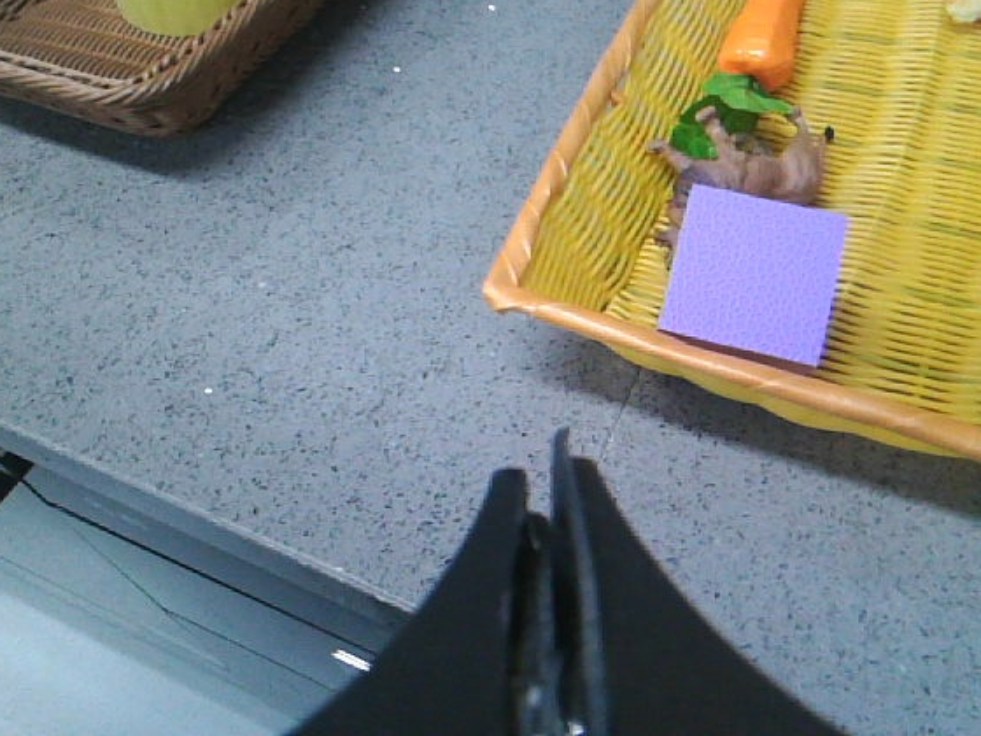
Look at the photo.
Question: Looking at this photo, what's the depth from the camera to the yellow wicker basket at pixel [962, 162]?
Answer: 44.9 cm

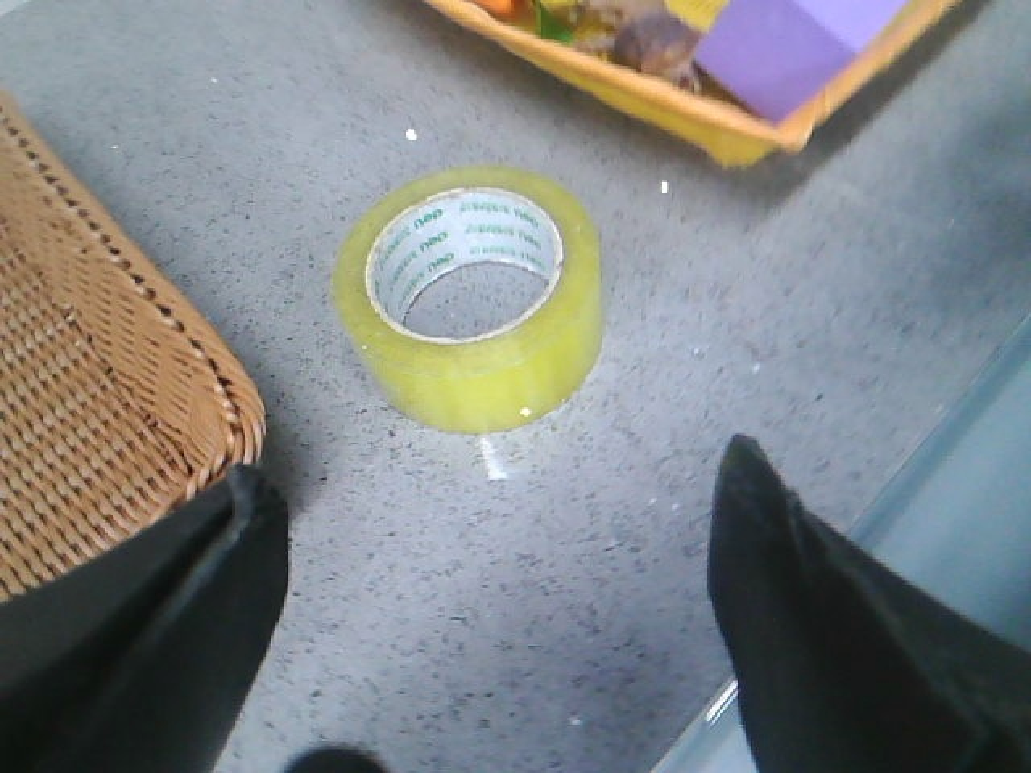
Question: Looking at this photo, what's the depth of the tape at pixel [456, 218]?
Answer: 35.6 cm

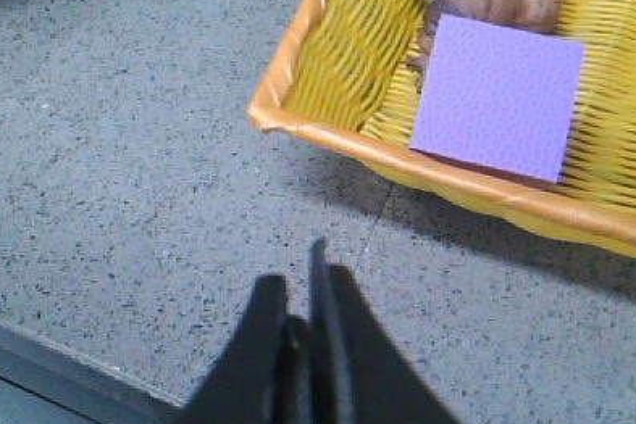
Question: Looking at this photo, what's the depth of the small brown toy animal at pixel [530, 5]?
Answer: 41.5 cm

